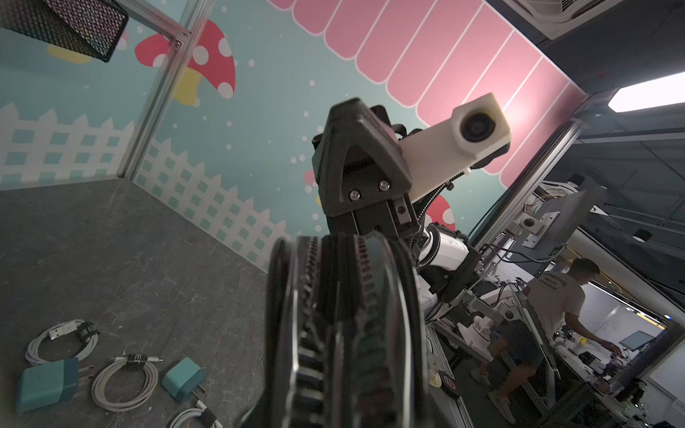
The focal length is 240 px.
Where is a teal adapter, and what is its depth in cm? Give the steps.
Position in the image: (184, 378)
Opposite edges: (173, 367), (194, 390)
Size in the image = √((194 - 173)² + (390 - 367)²) = 31 px
Physical size ≈ 4.9 cm
Depth = focal length × physical size / size in the image = 240 × 4.9 / 31 = 37.9 cm
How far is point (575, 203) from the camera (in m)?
0.585
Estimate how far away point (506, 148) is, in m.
0.169
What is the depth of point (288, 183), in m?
0.742
